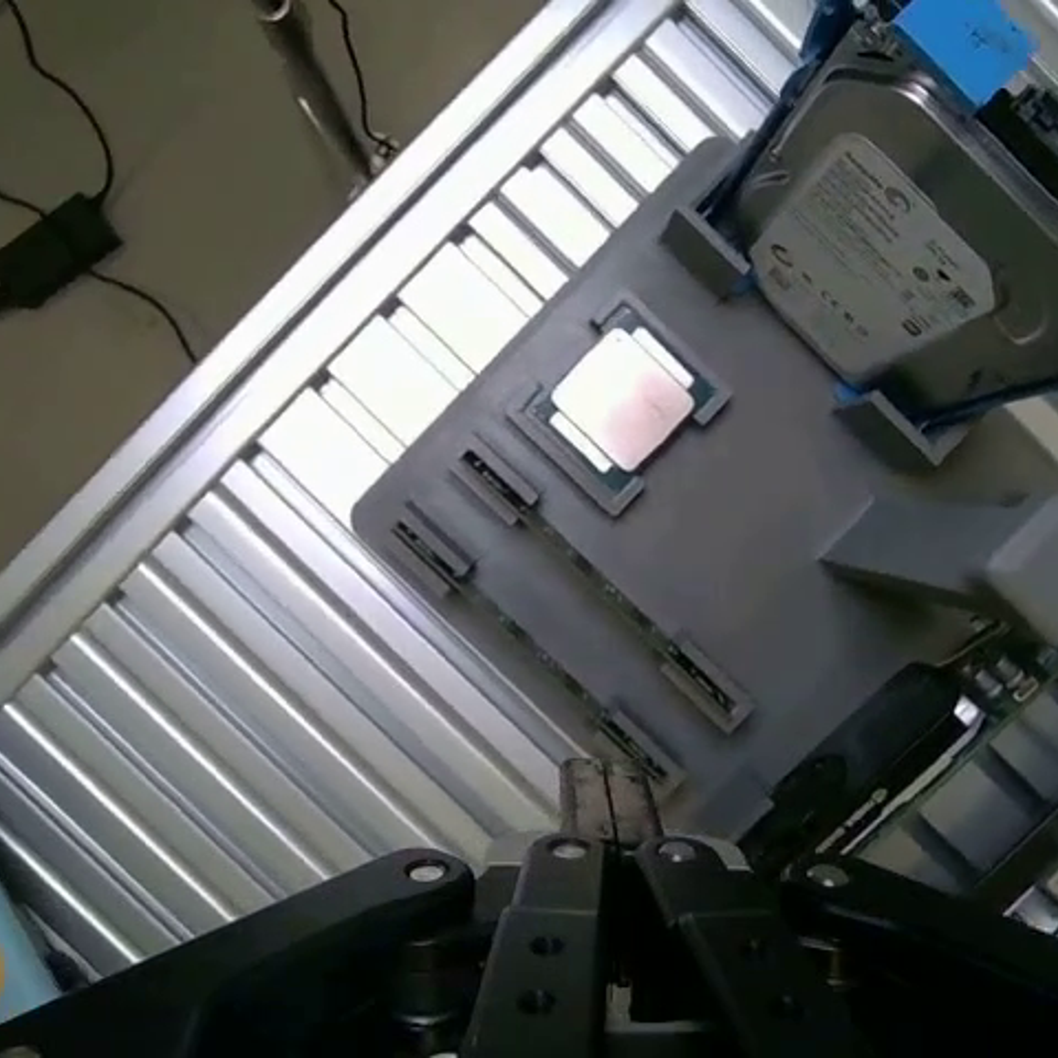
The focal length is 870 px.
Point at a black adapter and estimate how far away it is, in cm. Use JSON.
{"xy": [47, 252], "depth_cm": 121.0}
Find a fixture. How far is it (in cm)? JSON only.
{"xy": [754, 549], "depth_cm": 33.2}
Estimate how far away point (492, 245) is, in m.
0.338
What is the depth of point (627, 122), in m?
0.338
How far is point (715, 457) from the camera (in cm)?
33.1
